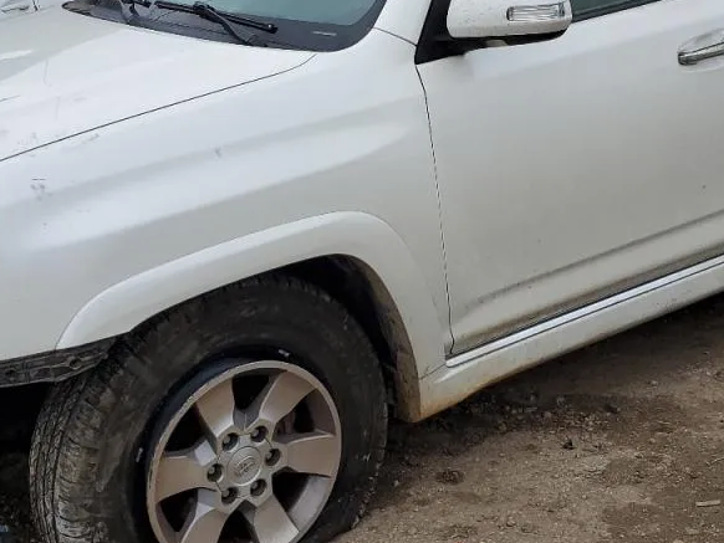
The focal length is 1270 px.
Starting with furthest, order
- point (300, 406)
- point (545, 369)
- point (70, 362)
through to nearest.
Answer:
1. point (545, 369)
2. point (300, 406)
3. point (70, 362)

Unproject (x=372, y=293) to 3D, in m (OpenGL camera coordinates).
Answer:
(0.03, -0.06, -3.27)

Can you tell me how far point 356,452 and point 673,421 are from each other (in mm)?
1208

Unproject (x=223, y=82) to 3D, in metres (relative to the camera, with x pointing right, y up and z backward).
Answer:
(-0.33, 0.46, -3.05)

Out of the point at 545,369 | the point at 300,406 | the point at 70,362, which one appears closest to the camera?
the point at 70,362

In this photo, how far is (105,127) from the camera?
2850 millimetres

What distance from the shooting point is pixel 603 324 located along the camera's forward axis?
12.3 ft

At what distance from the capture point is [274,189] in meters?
2.98

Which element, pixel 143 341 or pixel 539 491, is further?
pixel 539 491

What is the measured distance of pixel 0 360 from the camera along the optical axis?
2690 mm

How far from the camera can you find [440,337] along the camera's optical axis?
3.38 meters

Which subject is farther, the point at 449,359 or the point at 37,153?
the point at 449,359

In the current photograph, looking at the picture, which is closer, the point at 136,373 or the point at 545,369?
the point at 136,373

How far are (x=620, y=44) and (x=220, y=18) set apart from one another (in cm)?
114

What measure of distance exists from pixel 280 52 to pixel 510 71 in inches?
25.2

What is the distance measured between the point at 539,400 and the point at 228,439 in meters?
1.45

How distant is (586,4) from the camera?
3610 millimetres

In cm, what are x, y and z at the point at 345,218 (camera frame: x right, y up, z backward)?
(-4, 13, -309)

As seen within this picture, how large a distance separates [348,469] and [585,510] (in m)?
0.68

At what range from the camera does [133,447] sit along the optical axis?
2934 millimetres

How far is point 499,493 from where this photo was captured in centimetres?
364

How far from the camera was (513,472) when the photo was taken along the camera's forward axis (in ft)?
12.3

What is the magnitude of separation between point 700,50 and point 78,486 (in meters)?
2.18
